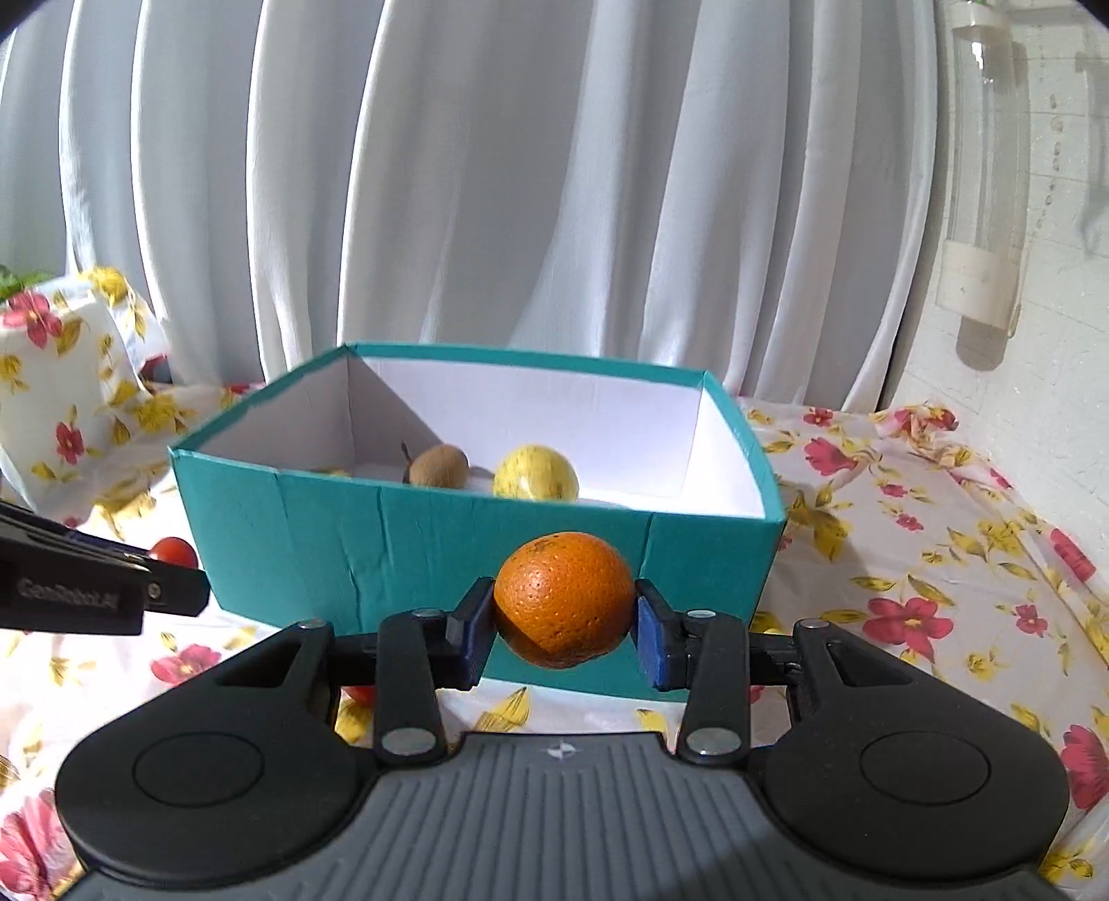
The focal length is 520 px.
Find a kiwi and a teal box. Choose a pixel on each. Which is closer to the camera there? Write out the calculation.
Kiwi: at (439, 466), depth ≈ 36.1 cm
Teal box: at (389, 548), depth ≈ 20.1 cm
Compare the depths: 20.1 < 36.1
Closer: teal box
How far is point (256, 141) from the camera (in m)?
0.386
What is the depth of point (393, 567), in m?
0.206
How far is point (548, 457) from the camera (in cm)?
32.8
